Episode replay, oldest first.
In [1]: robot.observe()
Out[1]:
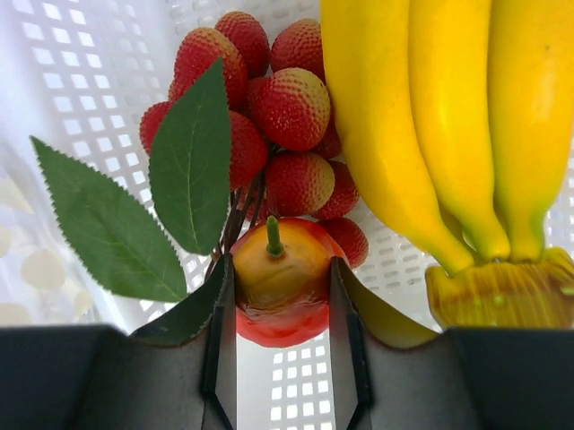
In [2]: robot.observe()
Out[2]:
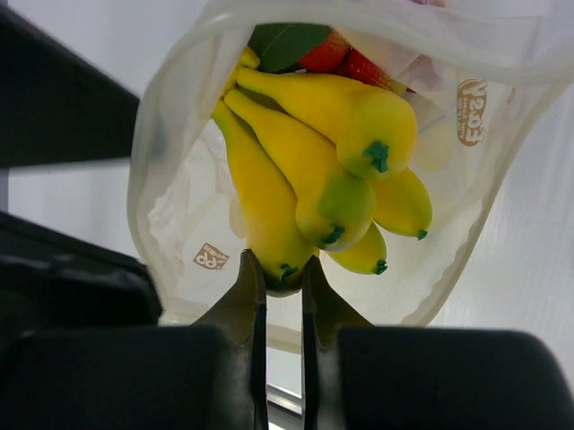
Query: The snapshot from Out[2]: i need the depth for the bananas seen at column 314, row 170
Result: 13.4 centimetres
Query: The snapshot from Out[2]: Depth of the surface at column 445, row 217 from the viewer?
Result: 27.5 centimetres
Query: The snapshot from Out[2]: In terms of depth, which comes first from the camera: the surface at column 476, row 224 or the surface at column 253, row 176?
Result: the surface at column 253, row 176
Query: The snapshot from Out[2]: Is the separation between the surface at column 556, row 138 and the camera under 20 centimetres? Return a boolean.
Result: false
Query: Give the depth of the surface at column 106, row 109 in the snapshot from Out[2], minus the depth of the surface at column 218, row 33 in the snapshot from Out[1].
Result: -8.0 centimetres
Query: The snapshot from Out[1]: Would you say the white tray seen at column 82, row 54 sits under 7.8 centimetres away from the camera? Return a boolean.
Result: false
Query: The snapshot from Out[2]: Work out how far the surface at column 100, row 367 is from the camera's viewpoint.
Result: 3.2 centimetres
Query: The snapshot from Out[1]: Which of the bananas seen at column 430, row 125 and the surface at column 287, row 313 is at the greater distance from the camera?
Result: the bananas seen at column 430, row 125
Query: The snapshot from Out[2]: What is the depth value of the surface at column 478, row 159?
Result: 26.0 centimetres
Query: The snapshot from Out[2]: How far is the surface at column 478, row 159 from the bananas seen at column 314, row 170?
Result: 18.4 centimetres
